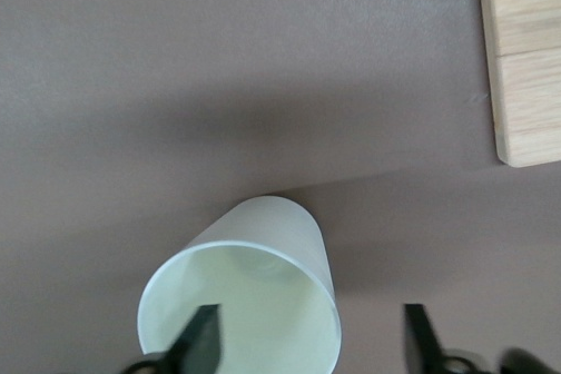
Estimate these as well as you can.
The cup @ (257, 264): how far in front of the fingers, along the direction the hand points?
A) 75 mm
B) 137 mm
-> A
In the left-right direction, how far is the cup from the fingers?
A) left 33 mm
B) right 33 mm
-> A
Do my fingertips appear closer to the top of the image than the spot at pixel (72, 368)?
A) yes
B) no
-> A
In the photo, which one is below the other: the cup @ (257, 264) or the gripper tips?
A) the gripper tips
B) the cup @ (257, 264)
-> A
